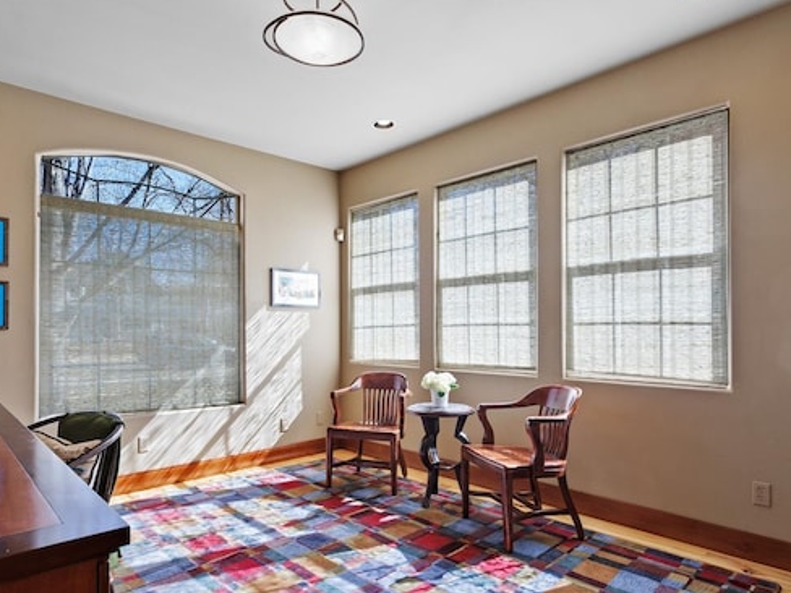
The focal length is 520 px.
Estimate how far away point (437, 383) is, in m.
3.742
